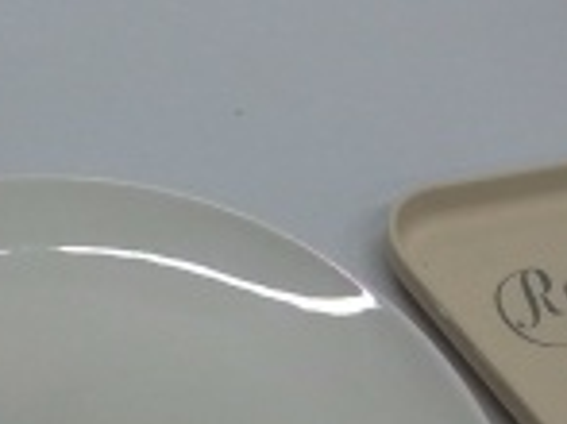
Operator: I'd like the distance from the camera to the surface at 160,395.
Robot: It's about 21.5 centimetres away.
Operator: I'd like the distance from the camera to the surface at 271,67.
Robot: It's about 37.4 centimetres away.
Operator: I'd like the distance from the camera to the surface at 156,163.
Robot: It's about 29.6 centimetres away.
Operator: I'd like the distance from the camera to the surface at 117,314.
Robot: It's about 23.4 centimetres away.
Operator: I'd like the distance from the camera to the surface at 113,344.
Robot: It's about 22.4 centimetres away.
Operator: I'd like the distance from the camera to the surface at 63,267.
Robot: It's about 24.3 centimetres away.
